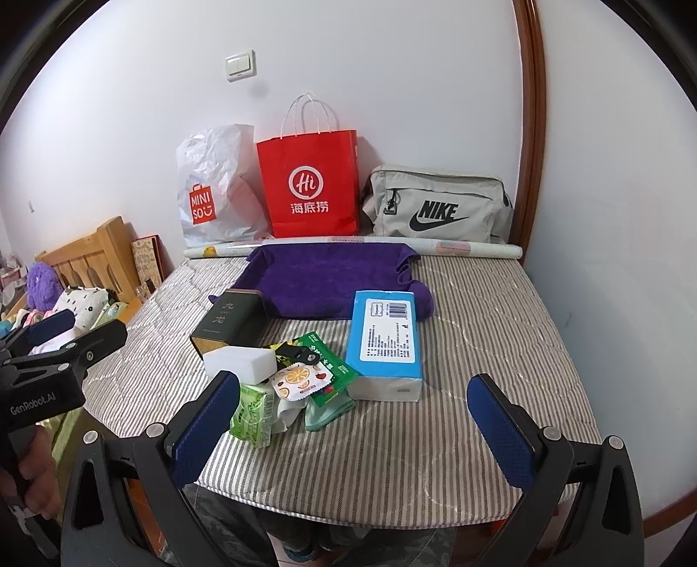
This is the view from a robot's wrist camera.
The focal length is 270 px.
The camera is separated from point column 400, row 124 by fifty-nine centimetres.
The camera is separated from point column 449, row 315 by forty-four centimetres.
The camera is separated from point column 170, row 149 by sixty-two centimetres.
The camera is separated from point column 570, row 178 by forty-four centimetres.
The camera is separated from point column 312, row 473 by twenty-five centimetres.
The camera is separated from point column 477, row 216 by fifty-six centimetres.
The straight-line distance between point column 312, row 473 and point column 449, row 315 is thirty-three centimetres.
